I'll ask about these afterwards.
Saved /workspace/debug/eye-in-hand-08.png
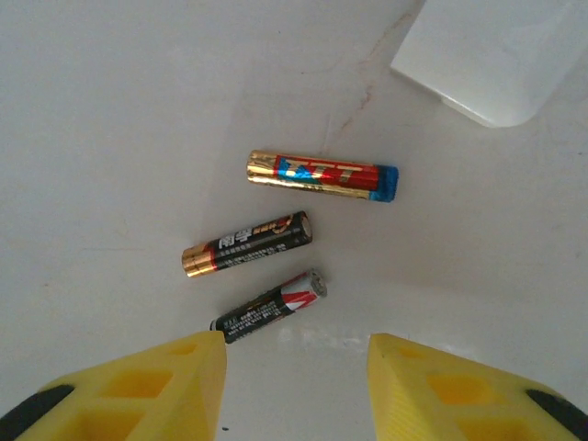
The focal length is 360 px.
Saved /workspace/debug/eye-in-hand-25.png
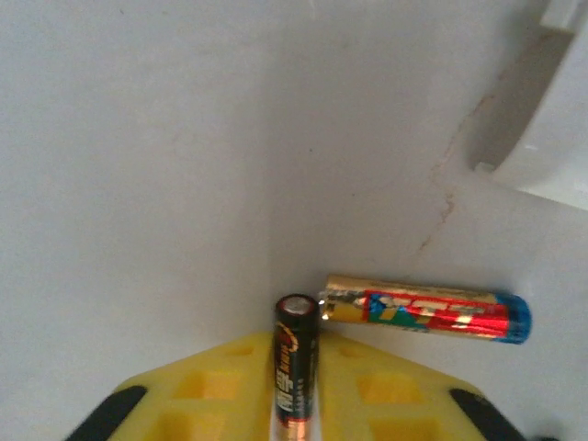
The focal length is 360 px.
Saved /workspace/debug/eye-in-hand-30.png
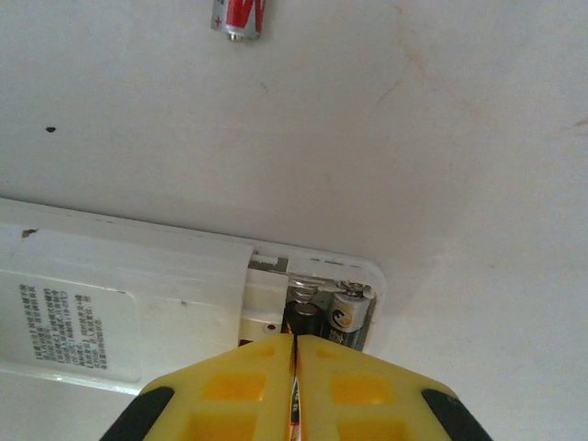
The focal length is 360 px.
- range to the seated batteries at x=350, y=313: 0.087 meters
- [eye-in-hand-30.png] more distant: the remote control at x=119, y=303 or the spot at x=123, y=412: the remote control at x=119, y=303
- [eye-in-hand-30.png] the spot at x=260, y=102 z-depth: 0.083 meters
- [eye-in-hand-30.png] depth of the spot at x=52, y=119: 0.090 meters
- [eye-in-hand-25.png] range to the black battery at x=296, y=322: 0.079 meters
